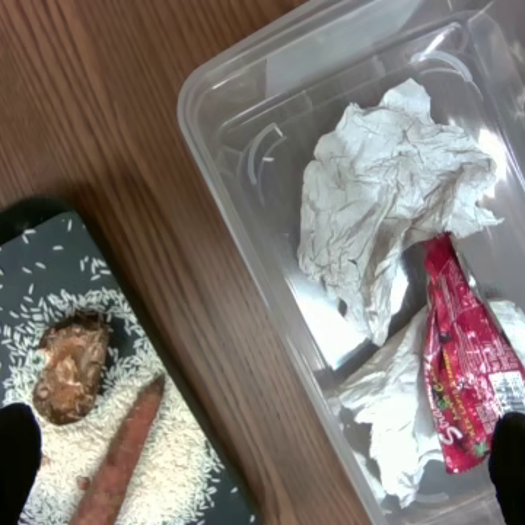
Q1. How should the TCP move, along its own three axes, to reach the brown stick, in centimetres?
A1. 10.1 centimetres left, 18.5 centimetres down, 12.3 centimetres forward

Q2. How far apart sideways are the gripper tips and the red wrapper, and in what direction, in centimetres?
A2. 12.2 centimetres right

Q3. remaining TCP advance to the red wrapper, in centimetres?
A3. around 14.5 centimetres

